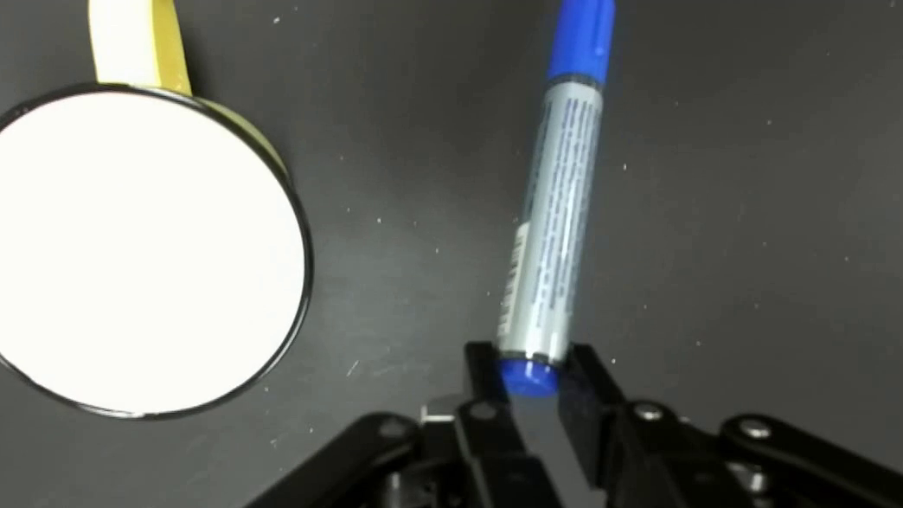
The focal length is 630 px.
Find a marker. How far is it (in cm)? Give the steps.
Location: (536, 310)
Edges: (527, 191), (589, 200)
Apparent size = √((589 - 527)² + (200 - 191)²) = 63 px
True size ≈ 1.7 cm
Depth = focal length × true size / apparent size = 630 × 1.7 / 63 = 17.0 cm
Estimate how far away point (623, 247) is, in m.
0.29
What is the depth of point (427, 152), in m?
0.26
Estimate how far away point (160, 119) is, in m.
0.16
